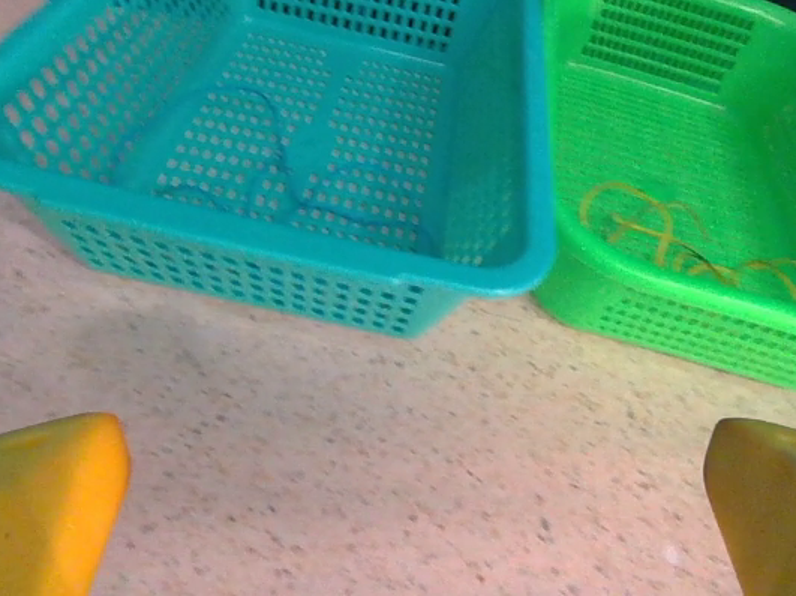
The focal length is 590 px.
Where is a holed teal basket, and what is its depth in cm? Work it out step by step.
Pixel: (257, 274)
Edge pixels: (8, 37), (549, 159)
Size in the image = √((549 − 8)² + (159 − 37)²) = 555 px
Actual size ≈ 26.0 cm
Distance from the camera = focal length × actual size / size in the image = 590 × 26.0 / 555 = 27.6 cm
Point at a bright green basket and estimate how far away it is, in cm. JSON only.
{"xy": [706, 57], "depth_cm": 53.4}
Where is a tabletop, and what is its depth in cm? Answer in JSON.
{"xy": [377, 432], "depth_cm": 28.8}
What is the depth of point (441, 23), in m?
0.488
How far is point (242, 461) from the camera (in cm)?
26.6
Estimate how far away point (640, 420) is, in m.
0.321
